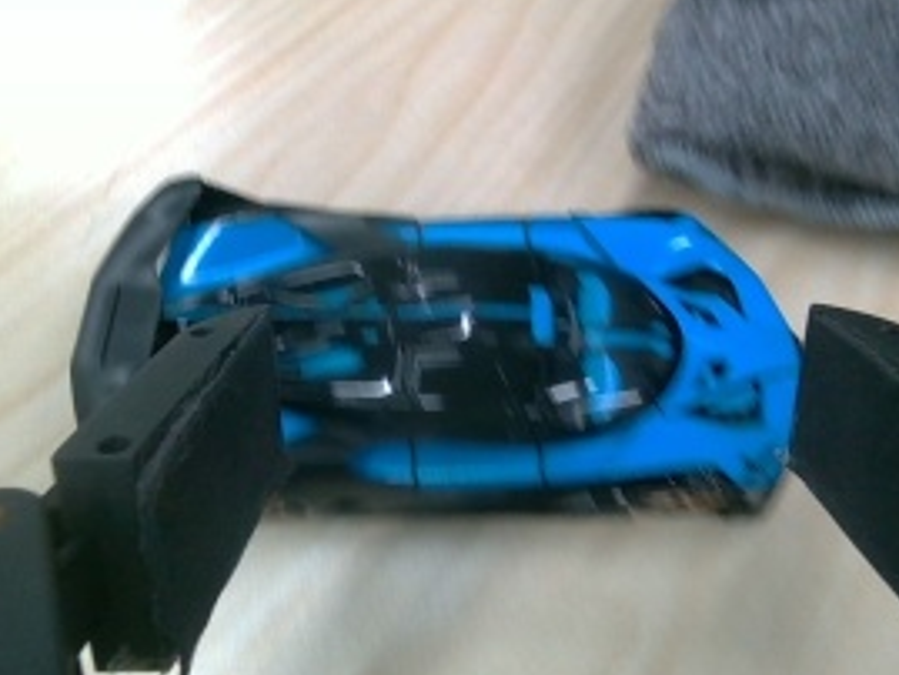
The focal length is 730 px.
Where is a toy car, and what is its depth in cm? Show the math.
Position in the image: (539, 362)
Opposite edges: (426, 508), (446, 222)
Span in the image = √((446 - 426)² + (508 - 222)²) = 287 px
Real span ≈ 6.2 cm
Distance = focal length × real span / span in the image = 730 × 6.2 / 287 = 15.8 cm
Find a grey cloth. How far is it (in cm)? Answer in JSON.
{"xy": [787, 118], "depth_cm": 18.2}
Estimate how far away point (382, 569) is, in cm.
15.5
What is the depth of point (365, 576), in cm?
15.4
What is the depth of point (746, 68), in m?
0.188
